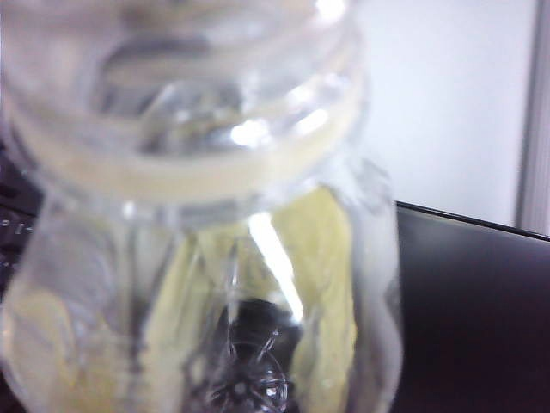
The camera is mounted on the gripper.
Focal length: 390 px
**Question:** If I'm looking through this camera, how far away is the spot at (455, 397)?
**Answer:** 19.9 centimetres

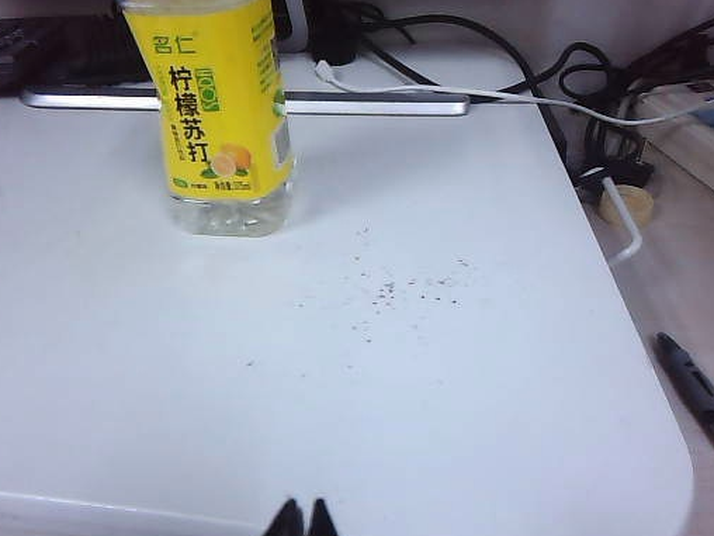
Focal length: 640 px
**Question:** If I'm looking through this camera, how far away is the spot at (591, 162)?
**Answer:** 46.7 centimetres

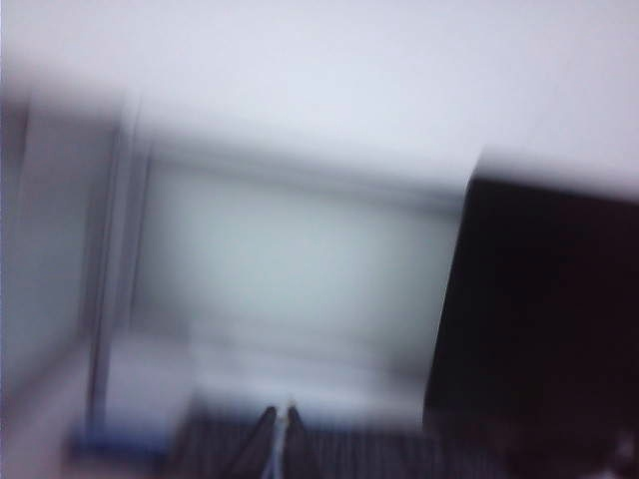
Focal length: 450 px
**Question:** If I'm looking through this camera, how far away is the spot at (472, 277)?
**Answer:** 56.3 centimetres

